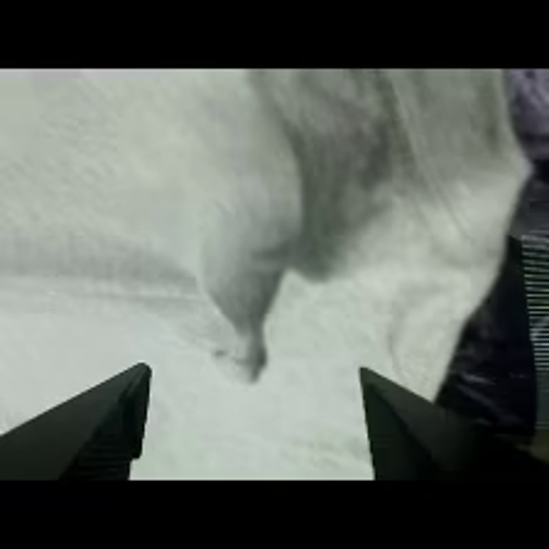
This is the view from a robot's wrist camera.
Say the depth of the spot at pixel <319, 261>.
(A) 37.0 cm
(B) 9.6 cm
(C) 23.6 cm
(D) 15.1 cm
(C) 23.6 cm
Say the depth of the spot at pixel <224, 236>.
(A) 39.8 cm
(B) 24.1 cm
(B) 24.1 cm
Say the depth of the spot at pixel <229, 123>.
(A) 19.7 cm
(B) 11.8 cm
(A) 19.7 cm
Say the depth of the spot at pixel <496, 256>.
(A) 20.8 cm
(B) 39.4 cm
(A) 20.8 cm
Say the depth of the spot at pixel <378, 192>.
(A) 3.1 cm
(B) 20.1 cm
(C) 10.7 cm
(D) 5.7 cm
(B) 20.1 cm
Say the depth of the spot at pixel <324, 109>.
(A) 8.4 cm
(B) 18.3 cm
(B) 18.3 cm
